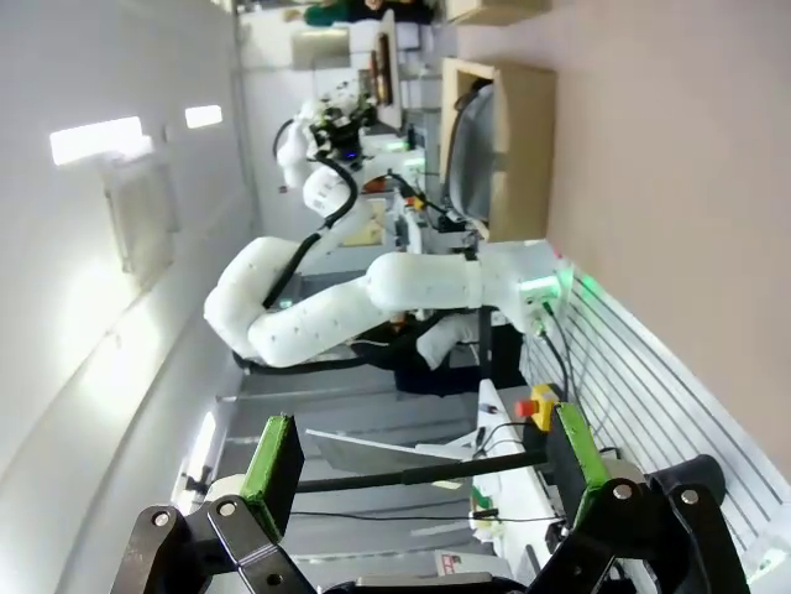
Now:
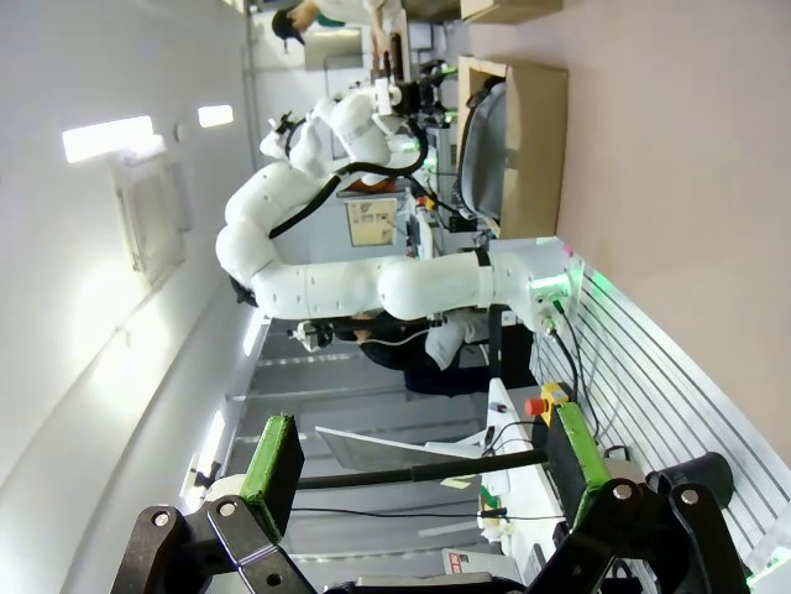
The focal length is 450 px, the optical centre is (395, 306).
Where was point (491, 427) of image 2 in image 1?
[482, 428]
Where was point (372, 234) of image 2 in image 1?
[361, 235]
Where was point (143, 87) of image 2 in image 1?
[132, 88]
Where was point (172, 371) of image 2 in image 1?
[162, 374]
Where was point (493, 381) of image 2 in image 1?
[483, 382]
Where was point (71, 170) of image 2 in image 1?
[60, 172]
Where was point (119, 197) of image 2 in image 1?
[108, 198]
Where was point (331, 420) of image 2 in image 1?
[323, 421]
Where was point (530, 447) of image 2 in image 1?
[522, 448]
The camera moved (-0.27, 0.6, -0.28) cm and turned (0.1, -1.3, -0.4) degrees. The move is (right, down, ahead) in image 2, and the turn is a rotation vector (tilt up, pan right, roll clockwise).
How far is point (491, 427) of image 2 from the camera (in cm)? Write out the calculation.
In image 1: (482, 428)
Lens distortion: small
Corrected for the turn = (482, 428) rotated by (-0.1, 1.3, 0.4) degrees = (492, 430)
Disparity in y = 430 − 427 = 3 px, too small to triangulate
Depth ≈ 115.6 cm
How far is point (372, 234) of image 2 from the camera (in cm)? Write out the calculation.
In image 1: (361, 235)
Lens distortion: small
Corrected for the turn = (361, 235) rotated by (-0.1, 1.3, 0.4) degrees = (372, 236)
Disparity in y = 236 − 234 = 2 px, too small to triangulate
Depth ≈ 354.2 cm
